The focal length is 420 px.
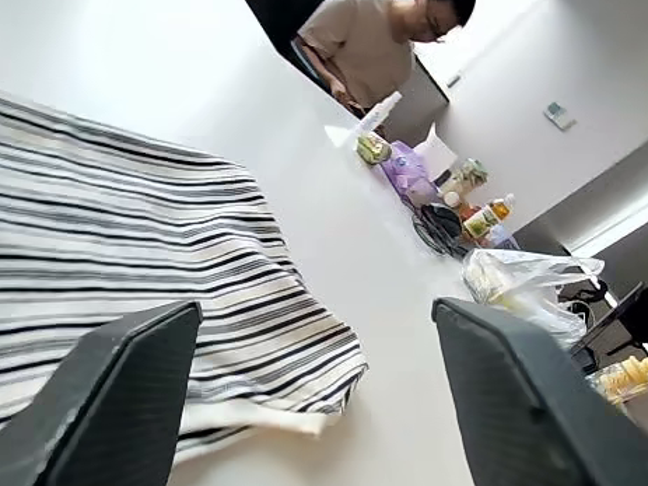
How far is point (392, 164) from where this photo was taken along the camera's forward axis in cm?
93.1

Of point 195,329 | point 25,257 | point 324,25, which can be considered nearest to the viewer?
point 195,329

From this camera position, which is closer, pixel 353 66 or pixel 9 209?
pixel 9 209

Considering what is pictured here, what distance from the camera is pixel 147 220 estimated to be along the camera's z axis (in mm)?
267

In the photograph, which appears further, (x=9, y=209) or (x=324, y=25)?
(x=324, y=25)

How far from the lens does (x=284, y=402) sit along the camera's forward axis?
24.6 cm

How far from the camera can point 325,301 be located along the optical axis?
1.192 feet

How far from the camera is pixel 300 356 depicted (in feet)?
0.943

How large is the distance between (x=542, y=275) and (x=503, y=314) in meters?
0.810

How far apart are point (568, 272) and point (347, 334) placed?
0.610m

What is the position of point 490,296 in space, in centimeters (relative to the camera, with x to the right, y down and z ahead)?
(33.6, 10.8, 85.1)

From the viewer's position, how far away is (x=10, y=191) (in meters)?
0.210

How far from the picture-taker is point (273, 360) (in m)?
0.265

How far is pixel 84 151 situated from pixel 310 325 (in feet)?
0.615

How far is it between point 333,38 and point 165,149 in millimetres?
1322

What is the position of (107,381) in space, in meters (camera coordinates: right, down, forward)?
(-0.033, 0.021, 0.062)

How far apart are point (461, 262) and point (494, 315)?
3.025ft

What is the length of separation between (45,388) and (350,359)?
0.941ft

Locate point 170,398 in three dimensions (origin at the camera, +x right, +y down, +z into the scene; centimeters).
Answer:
(-3.1, 3.1, 8.3)

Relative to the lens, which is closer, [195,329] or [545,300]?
[195,329]

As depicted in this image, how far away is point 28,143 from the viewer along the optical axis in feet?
0.781

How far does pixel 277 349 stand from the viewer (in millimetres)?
275

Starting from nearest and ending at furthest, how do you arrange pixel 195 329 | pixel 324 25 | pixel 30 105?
pixel 195 329 < pixel 30 105 < pixel 324 25
